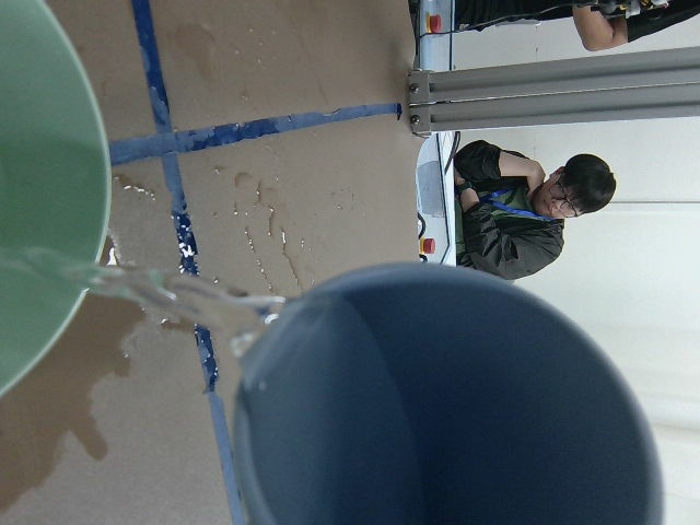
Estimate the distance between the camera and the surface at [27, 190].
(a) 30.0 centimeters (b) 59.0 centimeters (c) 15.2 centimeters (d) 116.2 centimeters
c
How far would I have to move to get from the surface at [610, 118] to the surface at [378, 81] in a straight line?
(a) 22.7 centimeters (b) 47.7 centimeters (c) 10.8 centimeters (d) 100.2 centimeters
a
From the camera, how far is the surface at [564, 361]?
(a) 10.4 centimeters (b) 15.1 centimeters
b
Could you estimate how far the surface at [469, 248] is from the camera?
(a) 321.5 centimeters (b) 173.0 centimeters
b
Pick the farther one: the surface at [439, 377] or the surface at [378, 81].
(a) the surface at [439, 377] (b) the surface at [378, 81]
b
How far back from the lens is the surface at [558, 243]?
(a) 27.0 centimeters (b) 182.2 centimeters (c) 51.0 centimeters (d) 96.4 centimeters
b
